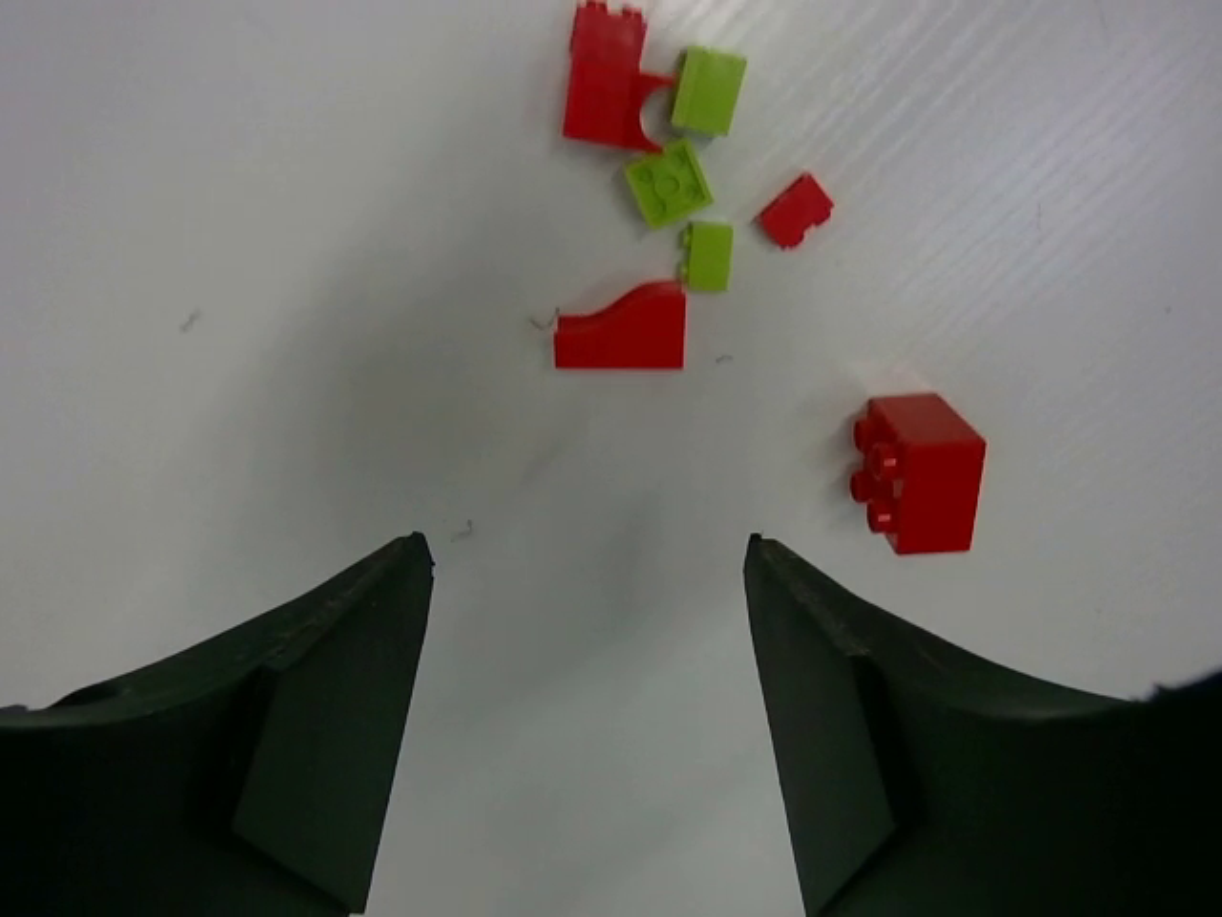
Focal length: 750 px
Reading the image line by line, starting at the top like a page of text, which of the red curved lego located at 638,333 or the lime yellow-green brick located at 669,182 comes later?
A) the red curved lego B) the lime yellow-green brick
A
Cutting away the image from the bottom up, is the lime yellow-green brick located at 669,182 gone before the red curved lego located at 638,333?
A) no B) yes
A
